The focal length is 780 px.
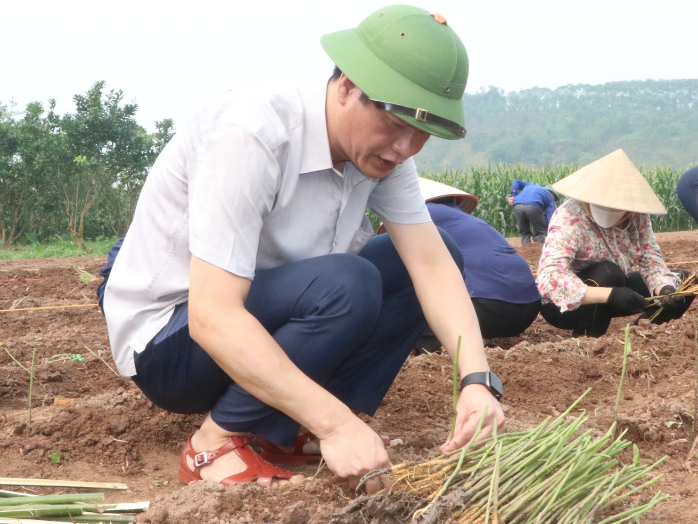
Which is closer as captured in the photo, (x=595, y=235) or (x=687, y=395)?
(x=687, y=395)

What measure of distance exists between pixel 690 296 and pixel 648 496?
2284mm

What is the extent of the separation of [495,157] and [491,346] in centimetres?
6155

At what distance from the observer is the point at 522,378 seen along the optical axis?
9.81 ft

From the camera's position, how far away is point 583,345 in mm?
3529

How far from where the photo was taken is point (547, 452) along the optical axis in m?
1.58

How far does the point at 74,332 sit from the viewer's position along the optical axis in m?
4.56

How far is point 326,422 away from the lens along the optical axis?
159 cm

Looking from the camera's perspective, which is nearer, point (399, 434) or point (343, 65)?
point (343, 65)

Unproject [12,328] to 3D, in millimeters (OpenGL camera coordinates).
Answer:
(-2019, -398, -4864)

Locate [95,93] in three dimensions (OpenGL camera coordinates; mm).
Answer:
(-5275, 3527, -16550)

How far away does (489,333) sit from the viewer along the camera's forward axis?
3.79 meters

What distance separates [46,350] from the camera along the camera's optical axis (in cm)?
398

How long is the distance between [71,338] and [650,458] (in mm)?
3158

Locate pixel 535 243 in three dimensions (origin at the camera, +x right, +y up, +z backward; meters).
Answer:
(2.42, 0.24, -9.94)

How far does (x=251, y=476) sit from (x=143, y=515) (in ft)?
1.04

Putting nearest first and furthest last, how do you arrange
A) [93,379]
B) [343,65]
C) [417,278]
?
1. [343,65]
2. [417,278]
3. [93,379]

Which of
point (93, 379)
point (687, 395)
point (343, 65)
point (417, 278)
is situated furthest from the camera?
point (93, 379)

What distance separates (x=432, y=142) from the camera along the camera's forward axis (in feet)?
220

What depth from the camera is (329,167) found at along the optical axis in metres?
1.85

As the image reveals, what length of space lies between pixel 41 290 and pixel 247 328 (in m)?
5.66

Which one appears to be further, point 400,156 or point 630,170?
point 630,170

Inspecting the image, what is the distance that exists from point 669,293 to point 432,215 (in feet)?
4.01
